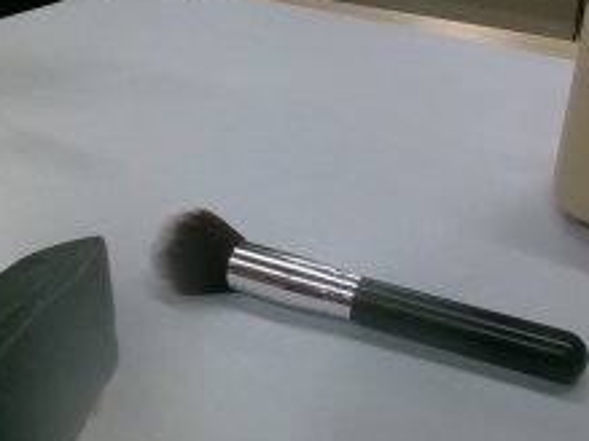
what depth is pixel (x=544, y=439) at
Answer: roughly 6.7 inches
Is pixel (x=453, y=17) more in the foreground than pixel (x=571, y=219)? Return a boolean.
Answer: false
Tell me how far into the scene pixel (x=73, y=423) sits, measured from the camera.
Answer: roughly 3.1 inches
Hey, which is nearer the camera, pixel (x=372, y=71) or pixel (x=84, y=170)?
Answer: pixel (x=84, y=170)
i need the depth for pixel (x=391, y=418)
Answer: roughly 7.1 inches
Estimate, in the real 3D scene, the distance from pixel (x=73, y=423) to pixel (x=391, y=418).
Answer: roughly 4.9 inches
